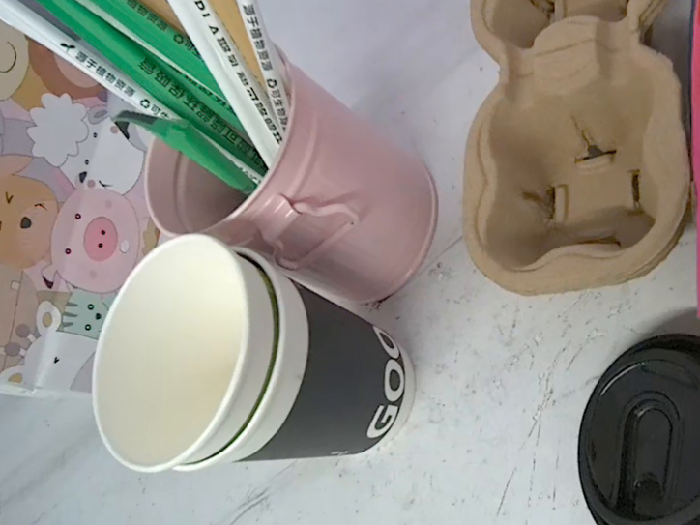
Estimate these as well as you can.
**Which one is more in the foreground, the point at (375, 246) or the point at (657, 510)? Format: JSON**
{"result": "point at (657, 510)"}

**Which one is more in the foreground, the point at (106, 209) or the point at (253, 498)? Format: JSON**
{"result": "point at (253, 498)"}

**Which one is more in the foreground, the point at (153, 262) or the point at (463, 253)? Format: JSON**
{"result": "point at (153, 262)"}

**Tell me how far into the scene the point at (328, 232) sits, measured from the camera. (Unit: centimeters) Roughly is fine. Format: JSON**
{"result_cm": 33}

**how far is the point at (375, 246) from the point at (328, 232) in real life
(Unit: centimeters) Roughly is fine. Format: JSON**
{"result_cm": 3}

